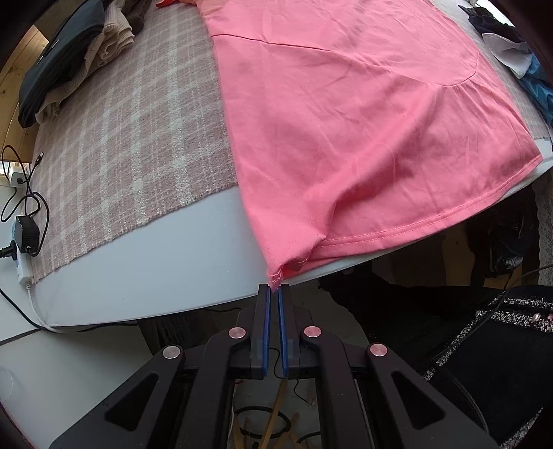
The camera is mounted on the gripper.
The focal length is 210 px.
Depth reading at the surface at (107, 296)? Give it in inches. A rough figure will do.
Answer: 7 in or so.
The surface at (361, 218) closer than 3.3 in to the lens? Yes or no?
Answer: No
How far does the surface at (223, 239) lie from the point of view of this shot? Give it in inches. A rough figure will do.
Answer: 7 in.
